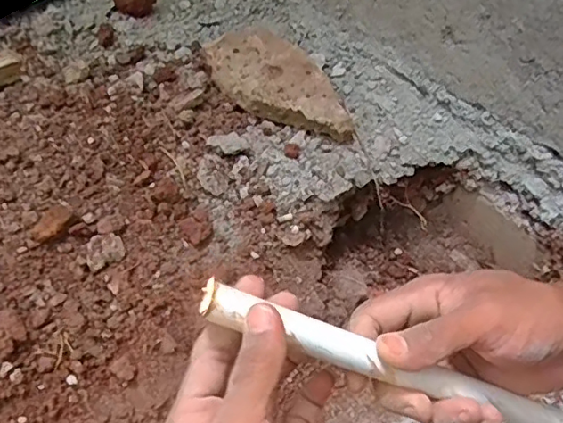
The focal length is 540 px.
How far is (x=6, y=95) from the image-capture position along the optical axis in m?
0.849

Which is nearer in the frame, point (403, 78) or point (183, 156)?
point (183, 156)

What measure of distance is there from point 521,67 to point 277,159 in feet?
1.170

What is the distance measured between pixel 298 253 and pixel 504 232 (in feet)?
1.086

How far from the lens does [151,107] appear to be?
839 mm

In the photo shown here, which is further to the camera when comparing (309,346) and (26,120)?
(26,120)

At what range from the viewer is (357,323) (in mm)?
330

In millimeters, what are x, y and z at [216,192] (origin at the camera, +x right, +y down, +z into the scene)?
(-92, -27, 766)

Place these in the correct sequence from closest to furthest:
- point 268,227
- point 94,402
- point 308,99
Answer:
point 94,402 < point 268,227 < point 308,99

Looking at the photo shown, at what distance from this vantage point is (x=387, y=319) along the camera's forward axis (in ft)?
1.084

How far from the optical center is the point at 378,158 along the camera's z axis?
2.706 feet

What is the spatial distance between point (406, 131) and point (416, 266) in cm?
24.0

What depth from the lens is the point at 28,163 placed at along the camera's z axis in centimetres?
69.1

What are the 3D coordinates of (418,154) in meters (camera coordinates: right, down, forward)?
(0.209, -0.087, 0.826)

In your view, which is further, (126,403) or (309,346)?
(126,403)

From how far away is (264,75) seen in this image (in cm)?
86.0

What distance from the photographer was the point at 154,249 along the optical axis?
0.703 meters

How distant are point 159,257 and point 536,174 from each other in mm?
543

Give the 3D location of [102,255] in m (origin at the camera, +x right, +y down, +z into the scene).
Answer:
(-0.221, 0.055, 0.668)

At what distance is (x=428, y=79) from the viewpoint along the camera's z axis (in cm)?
84.9

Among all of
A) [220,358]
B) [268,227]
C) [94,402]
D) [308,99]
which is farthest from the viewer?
[308,99]

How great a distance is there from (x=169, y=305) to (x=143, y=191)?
0.170 meters

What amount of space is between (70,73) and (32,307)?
42.0cm
